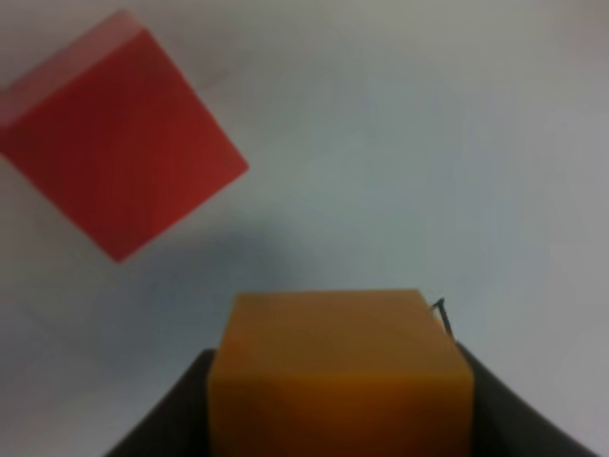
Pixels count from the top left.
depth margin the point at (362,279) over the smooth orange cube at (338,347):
4.7 inches
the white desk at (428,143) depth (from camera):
8.0 inches
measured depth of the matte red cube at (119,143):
4.9 inches
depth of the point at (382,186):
8.0 inches
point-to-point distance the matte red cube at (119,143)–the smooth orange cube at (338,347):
2.5 inches
